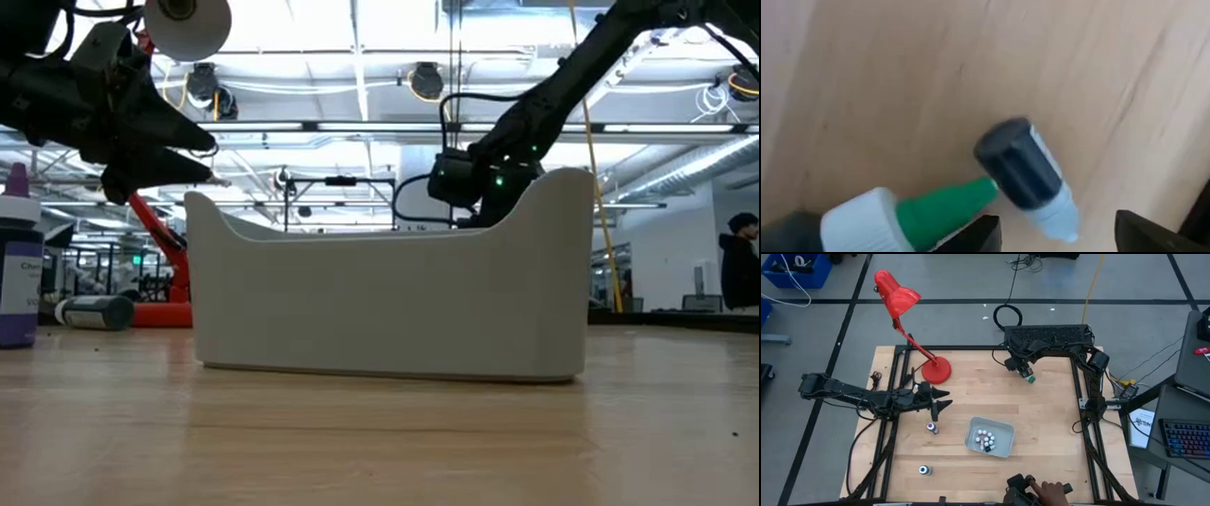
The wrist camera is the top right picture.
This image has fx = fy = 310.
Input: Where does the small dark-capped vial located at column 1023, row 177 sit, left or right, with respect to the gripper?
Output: Left.
